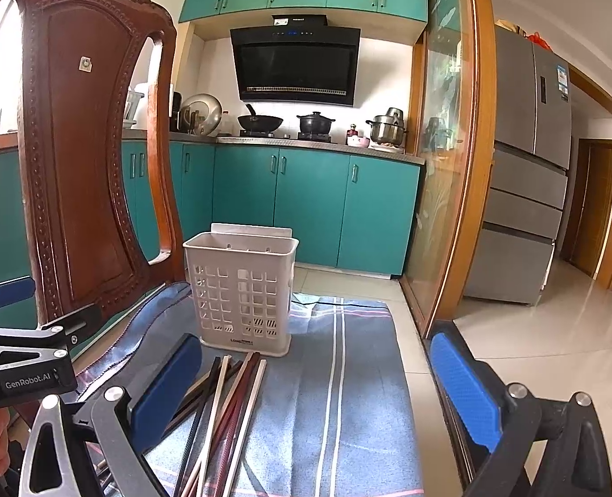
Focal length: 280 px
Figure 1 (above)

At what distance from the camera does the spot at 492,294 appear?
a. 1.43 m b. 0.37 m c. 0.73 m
a
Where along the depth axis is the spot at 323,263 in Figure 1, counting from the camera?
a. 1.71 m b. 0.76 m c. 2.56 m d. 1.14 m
a
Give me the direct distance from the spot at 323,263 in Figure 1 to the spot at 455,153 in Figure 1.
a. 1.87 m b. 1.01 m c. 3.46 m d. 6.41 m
b
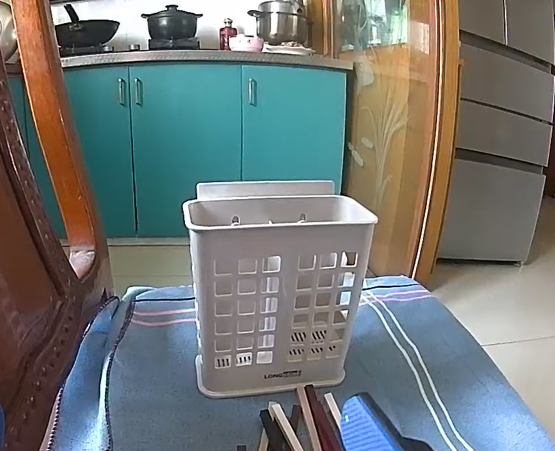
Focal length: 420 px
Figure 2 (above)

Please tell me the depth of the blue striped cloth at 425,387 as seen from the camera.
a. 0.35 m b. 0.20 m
a
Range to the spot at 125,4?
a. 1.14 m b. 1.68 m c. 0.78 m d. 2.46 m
b
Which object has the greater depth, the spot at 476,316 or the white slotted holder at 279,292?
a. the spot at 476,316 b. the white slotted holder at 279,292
a
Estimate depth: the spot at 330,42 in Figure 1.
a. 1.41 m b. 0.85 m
a
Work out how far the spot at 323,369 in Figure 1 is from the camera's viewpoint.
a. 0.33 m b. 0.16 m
a
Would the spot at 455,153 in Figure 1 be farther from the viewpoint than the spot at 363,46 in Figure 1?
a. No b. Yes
a
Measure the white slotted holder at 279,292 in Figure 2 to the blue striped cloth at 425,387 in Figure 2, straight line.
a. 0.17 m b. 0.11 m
a
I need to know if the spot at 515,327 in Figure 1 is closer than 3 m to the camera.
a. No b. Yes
b
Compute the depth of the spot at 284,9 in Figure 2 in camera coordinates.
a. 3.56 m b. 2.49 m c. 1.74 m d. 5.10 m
c
